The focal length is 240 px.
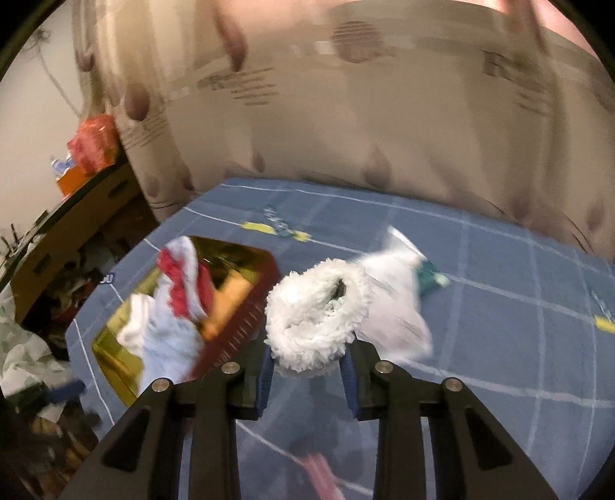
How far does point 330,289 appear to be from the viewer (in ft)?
0.34

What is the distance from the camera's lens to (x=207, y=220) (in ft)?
1.51

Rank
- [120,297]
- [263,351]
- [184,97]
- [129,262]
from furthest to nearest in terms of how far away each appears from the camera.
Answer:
[184,97]
[129,262]
[120,297]
[263,351]

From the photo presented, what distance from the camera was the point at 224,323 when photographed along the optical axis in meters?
0.20

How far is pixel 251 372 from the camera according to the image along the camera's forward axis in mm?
72

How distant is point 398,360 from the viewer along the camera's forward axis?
0.630 ft

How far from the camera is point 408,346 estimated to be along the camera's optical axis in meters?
0.19

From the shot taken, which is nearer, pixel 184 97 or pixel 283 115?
pixel 283 115

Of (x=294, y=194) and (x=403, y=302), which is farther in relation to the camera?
(x=294, y=194)

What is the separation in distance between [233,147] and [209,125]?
0.308 feet

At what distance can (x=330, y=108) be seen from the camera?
34.6 cm

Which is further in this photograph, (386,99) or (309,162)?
(309,162)

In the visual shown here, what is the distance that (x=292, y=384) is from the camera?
19.1cm

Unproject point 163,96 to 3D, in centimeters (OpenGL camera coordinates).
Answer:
(-36.7, 40.3, -43.4)

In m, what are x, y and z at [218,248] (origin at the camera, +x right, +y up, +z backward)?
(-0.118, 0.003, -0.302)

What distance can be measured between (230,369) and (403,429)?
0.06m

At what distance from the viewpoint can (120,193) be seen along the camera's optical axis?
2.225ft

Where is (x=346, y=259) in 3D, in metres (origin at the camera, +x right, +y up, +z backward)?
(0.051, -0.012, -0.308)

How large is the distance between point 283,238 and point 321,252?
7.1cm

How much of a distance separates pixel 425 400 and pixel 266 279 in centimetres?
21.1

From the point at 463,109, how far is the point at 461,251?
0.689 ft

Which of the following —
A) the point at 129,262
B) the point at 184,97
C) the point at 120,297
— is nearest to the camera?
the point at 120,297

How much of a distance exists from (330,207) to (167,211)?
2.005 ft
